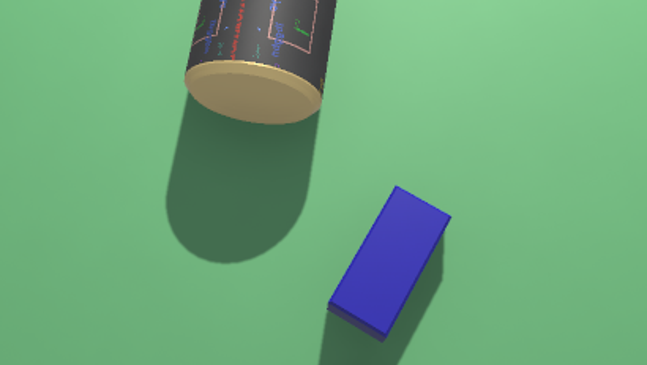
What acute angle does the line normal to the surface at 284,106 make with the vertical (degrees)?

roughly 90 deg

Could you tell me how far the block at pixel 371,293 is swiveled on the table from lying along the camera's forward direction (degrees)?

roughly 28 deg

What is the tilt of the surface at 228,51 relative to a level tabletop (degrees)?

roughly 17 deg

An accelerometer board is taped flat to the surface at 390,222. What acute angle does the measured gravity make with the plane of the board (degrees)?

roughly 90 deg

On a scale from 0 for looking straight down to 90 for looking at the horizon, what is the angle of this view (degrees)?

roughly 17 deg

